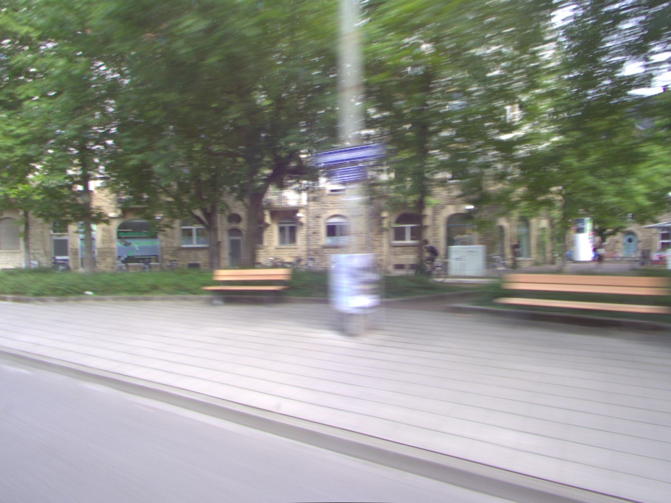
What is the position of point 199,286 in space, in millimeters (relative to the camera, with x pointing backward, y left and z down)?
(-11192, 3694, 898)

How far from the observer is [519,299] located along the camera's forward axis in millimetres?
7503

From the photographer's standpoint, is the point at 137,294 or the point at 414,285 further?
the point at 137,294

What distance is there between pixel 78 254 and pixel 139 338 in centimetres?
2555

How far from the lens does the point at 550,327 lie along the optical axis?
6628mm

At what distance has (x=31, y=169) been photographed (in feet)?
49.9

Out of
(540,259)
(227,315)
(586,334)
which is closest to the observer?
(586,334)

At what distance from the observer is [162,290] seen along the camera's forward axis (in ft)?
37.8

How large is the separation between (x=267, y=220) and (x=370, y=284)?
22.9 metres

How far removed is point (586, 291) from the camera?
6.28 m

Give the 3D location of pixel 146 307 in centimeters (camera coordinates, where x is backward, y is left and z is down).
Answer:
(-1010, 463, 131)

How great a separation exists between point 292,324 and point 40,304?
776 centimetres

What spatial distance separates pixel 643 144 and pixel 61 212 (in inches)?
669

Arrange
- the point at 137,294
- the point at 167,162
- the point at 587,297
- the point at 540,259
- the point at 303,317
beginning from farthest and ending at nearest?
the point at 540,259 > the point at 137,294 > the point at 167,162 > the point at 303,317 > the point at 587,297

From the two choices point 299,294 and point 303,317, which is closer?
point 303,317

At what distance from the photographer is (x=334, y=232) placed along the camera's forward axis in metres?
31.9

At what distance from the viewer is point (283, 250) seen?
29.5 m

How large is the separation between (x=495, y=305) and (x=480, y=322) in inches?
31.4

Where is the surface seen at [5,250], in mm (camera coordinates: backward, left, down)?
(-26581, 21154, -68)

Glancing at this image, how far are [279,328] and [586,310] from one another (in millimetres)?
4774

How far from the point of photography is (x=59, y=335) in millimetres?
7242

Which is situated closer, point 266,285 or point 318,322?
point 318,322

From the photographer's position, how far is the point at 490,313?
7555 millimetres
